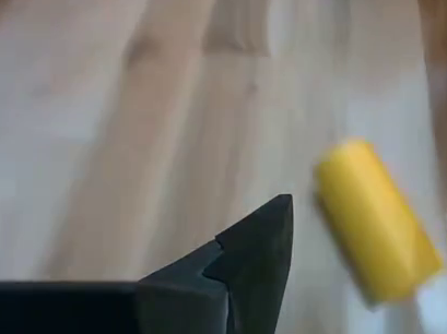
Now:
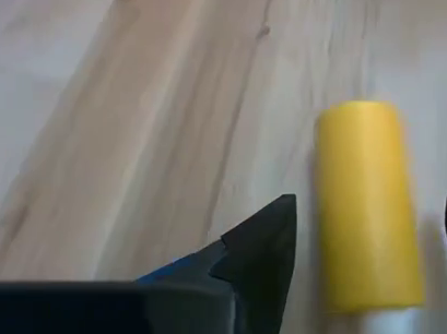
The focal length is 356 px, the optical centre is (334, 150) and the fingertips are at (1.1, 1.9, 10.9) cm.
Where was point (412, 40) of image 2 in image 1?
[374, 84]
